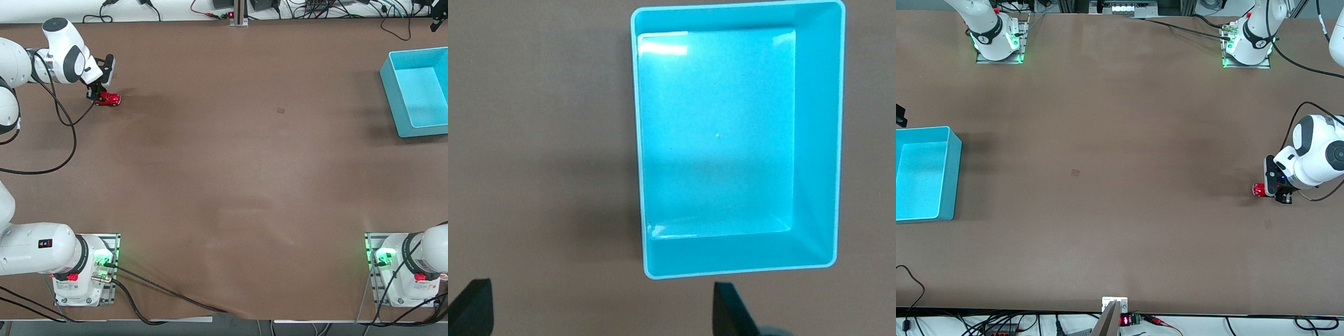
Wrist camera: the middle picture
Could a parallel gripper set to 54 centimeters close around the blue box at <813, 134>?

Yes.

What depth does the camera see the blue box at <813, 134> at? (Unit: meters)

Roughly 0.493 meters.

